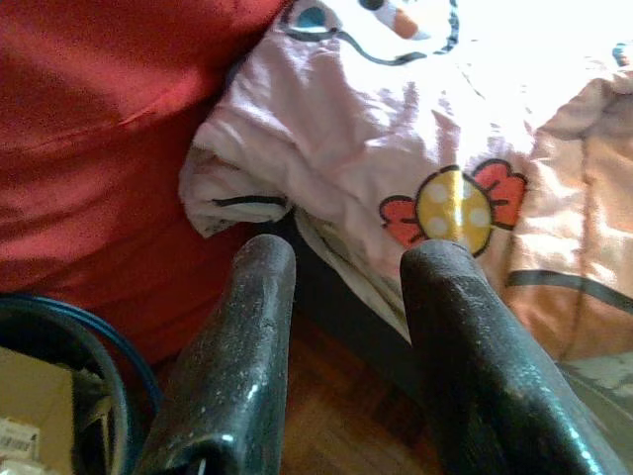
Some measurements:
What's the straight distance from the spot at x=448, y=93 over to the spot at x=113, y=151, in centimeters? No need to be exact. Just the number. 29
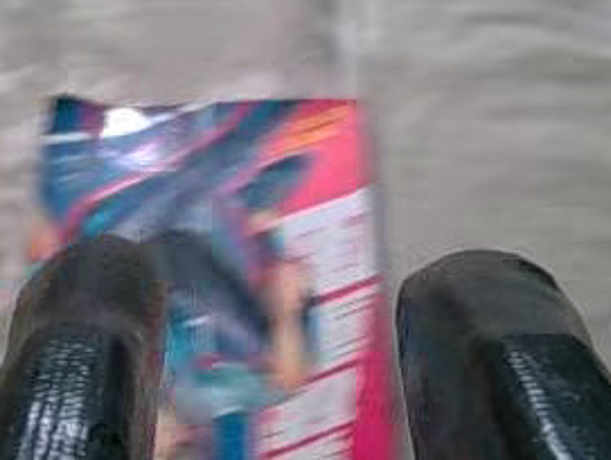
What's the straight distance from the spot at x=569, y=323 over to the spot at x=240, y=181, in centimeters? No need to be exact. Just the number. 32
